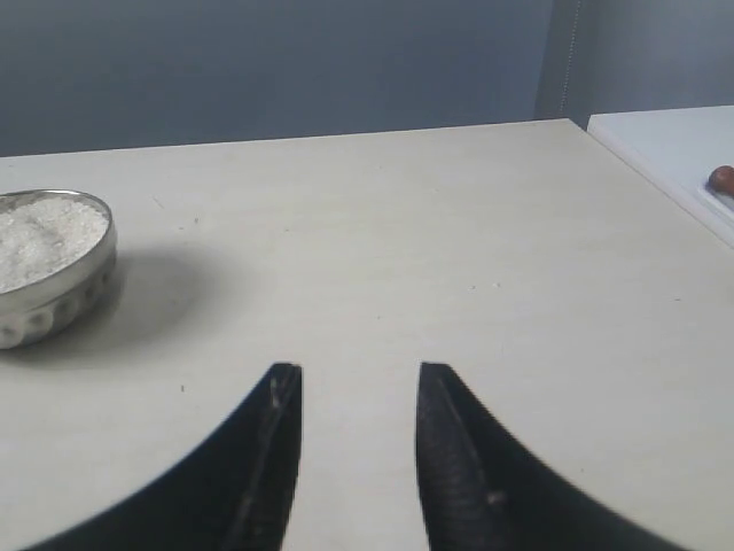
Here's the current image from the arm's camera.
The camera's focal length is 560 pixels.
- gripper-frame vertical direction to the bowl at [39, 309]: Down.
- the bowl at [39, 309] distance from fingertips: 11.9 inches.
